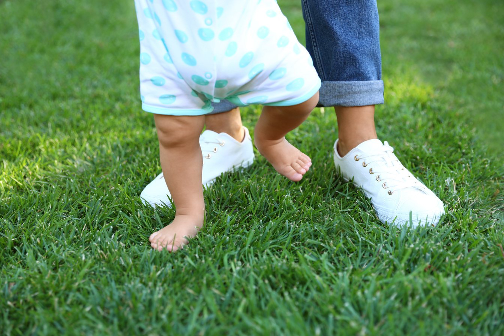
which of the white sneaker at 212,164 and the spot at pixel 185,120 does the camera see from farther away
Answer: The white sneaker at 212,164.
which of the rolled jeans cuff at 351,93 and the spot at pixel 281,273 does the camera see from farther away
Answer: The rolled jeans cuff at 351,93.
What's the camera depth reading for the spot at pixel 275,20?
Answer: 1.12 metres.
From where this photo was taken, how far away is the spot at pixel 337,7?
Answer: 1.29 metres.
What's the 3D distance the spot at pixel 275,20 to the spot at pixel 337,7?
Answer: 0.22 metres.
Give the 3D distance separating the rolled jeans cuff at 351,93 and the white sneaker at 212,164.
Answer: 0.31 metres.
